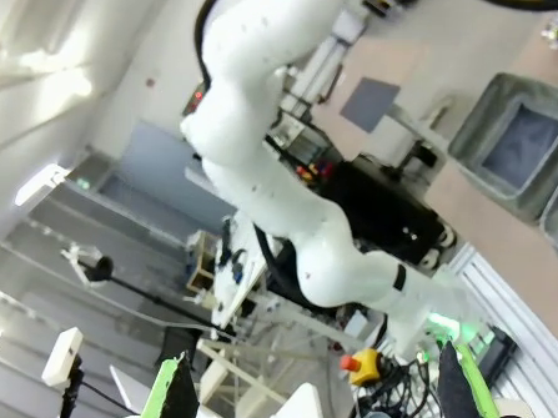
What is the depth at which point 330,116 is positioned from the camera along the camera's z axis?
2.493m

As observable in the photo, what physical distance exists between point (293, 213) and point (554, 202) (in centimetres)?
42.9

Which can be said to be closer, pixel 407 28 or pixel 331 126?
pixel 331 126

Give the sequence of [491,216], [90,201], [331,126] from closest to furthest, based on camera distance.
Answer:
[491,216] < [331,126] < [90,201]

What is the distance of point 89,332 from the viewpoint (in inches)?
135.35

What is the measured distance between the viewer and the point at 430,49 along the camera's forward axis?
11.884ft

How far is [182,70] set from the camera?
603.0 cm

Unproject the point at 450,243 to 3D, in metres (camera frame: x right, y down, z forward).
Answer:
(0.873, 0.170, 2.233)

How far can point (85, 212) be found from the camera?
4921 millimetres

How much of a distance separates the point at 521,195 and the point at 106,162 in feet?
20.417

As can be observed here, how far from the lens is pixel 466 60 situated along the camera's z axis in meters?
2.976

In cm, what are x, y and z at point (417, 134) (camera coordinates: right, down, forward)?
(63.4, -35.2, 203.6)

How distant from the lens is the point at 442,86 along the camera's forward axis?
3.109 metres

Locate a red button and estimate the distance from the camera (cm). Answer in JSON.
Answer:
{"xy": [366, 366], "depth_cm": 105.4}

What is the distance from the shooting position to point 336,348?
8.854ft

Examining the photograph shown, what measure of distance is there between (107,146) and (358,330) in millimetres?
4903

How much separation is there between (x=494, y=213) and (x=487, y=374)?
301mm

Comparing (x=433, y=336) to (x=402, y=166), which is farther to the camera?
(x=402, y=166)
